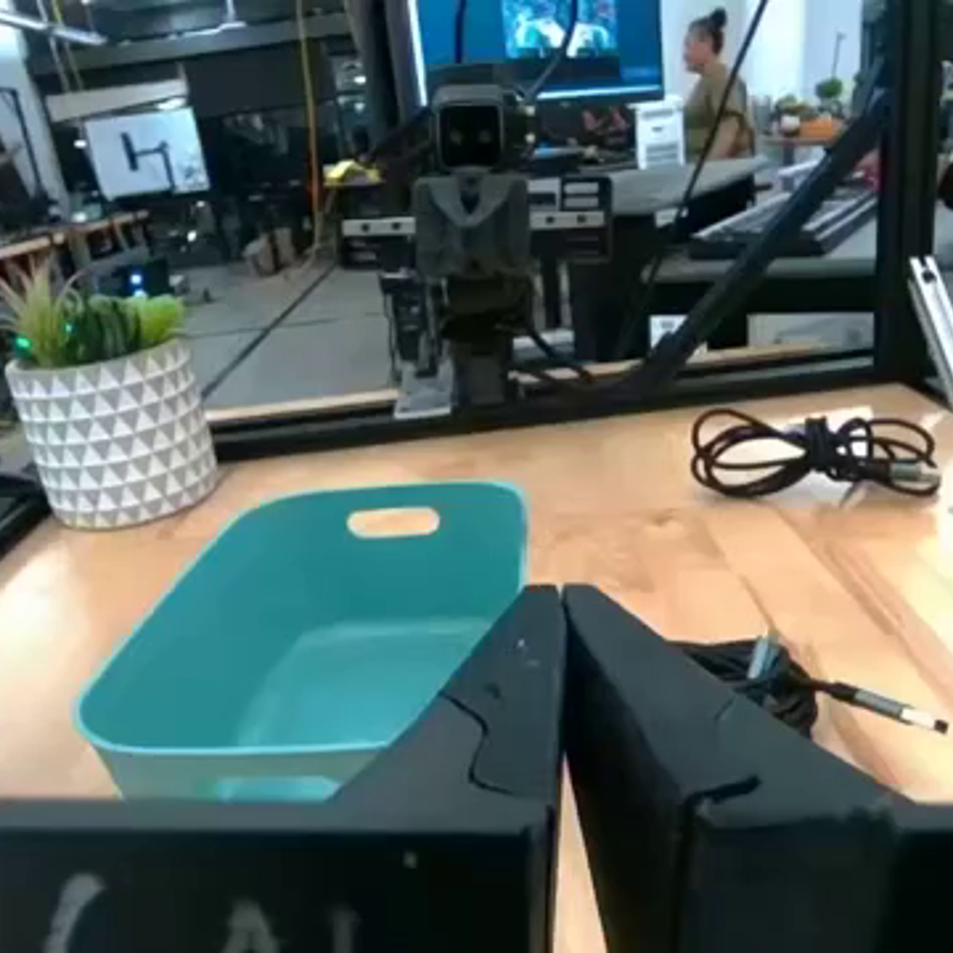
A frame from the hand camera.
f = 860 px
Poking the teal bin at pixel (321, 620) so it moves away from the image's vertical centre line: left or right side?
Right
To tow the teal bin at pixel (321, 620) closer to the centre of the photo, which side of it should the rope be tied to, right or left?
Right
